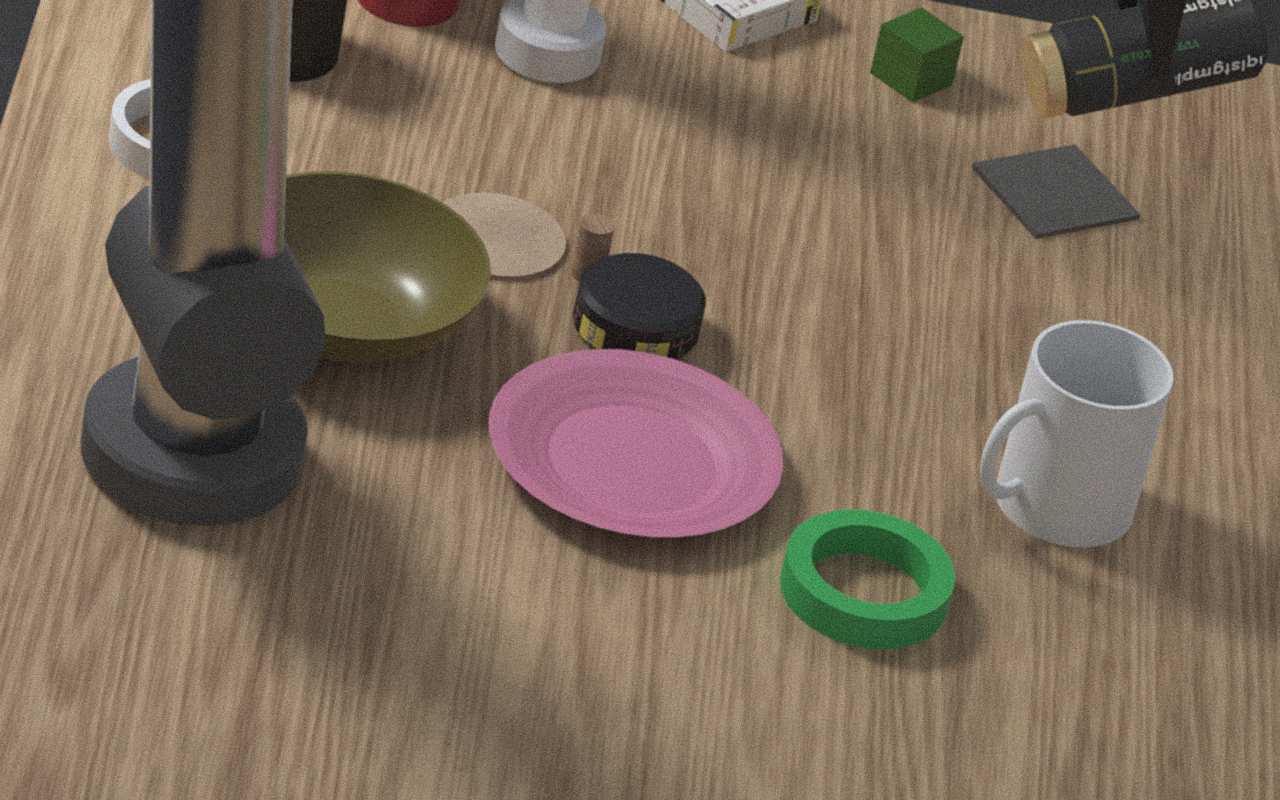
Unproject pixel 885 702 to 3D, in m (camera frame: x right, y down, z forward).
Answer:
(0.150, 0.185, 3.095)

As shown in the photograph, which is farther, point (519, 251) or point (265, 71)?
point (519, 251)

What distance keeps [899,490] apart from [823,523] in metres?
0.097

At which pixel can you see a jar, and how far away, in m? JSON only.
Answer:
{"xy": [1123, 58], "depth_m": 3.237}

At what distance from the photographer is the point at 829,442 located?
10.802 ft

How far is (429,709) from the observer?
3019 millimetres

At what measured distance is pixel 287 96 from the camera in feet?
9.812

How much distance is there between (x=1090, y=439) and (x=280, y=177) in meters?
0.552

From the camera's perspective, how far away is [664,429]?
3267mm

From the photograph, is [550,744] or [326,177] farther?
[326,177]

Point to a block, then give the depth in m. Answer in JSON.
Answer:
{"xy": [916, 54], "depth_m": 3.606}

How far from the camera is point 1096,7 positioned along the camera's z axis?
5.291 m

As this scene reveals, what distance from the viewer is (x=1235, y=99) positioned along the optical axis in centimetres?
370.1

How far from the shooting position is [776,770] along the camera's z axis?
302.8 cm

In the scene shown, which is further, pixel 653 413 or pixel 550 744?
pixel 653 413

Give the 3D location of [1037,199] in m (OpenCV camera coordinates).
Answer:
(0.279, -0.141, 3.547)

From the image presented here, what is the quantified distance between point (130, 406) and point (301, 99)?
42.3 cm

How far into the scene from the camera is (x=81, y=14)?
3.538 meters

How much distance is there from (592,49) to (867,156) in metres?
0.208
